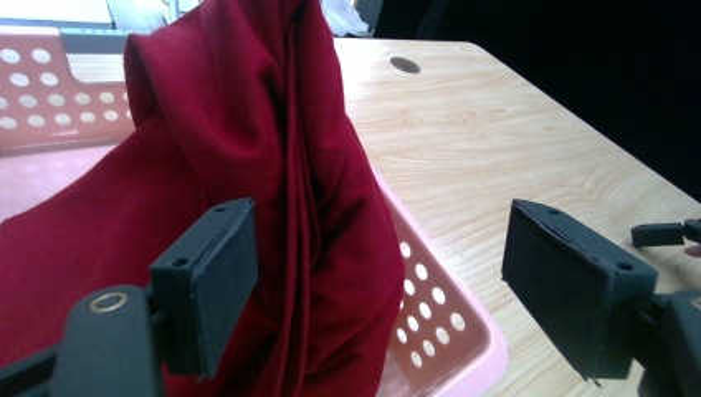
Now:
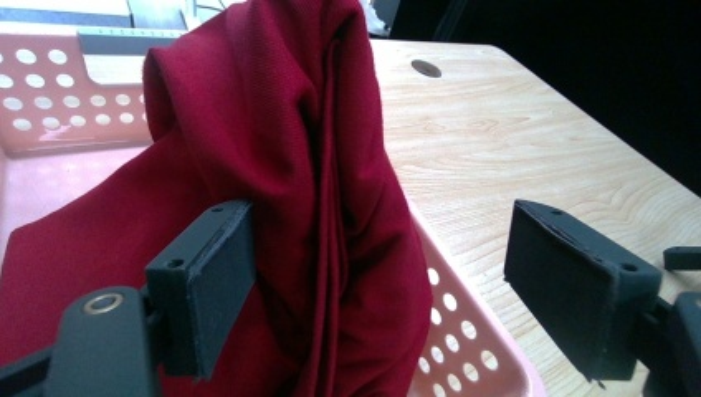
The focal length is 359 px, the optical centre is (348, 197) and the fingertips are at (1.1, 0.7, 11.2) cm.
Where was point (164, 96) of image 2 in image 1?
[144, 80]
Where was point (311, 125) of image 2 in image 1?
[277, 98]
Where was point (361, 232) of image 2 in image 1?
[329, 200]
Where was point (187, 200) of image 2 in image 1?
[172, 180]
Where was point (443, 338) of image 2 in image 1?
[417, 306]
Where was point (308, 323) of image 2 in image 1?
[281, 285]
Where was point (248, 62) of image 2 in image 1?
[217, 42]
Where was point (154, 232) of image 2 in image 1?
[142, 214]
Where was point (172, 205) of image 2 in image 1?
[158, 187]
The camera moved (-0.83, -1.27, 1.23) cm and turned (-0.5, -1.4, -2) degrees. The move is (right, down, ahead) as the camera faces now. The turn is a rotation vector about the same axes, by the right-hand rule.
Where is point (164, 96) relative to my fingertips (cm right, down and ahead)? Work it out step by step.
Match in image 1: (144, 80)
Lens distortion: small
With the camera's turn undone = (144, 80) rotated by (0.5, 1.4, 2) degrees = (159, 71)
Disparity in y = 71 - 96 = -25 px
Pixels from centre = 71 - 197 = -126 px
Depth = (focal length × move down - pixels from centre × move ahead) / disparity = (359 × (-1.27) - (-126) × 1.23) / (-25) = (-455.93 - (-154.98)) / (-25) = -300.95 / (-25) = 12.0 cm
Right of the camera = (x - centre x) × depth / focal length = (164 - 348) × 12.0 / 359 = -6.2 cm
Down from the camera = (y - centre y) × depth / focal length = (96 - 197) × 12.0 / 359 = -3.4 cm
Offset = (right, down, depth) - fingertips = (-6.2, -3.4, 12.0) - (1.1, 0.7, 11.2) = (-7.3, -4.1, 0.8) cm
Would closing now pinch that exact spot? no
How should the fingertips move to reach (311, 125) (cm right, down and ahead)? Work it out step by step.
Match in image 1: (277, 98)
Lens distortion: small
With the camera's turn undone = (277, 98) rotated by (0.5, 1.4, 2) degrees = (289, 93)
Disparity in y = 93 - 125 = -32 px
Pixels from centre = 93 - 197 = -104 px
Depth = (focal length × move down - pixels from centre × move ahead) / disparity = (359 × (-1.27) - (-104) × 1.23) / (-32) = (-455.93 - (-127.92)) / (-32) = -328.01 / (-32) = 10.3 cm
Right of the camera = (x - centre x) × depth / focal length = (311 - 348) × 10.3 / 359 = -1.1 cm
Down from the camera = (y - centre y) × depth / focal length = (125 - 197) × 10.3 / 359 = -2.1 cm
Offset = (right, down, depth) - fingertips = (-1.1, -2.1, 10.3) - (1.1, 0.7, 11.2) = (-2.2, -2.8, -0.9) cm
Would closing now pinch that exact spot? no
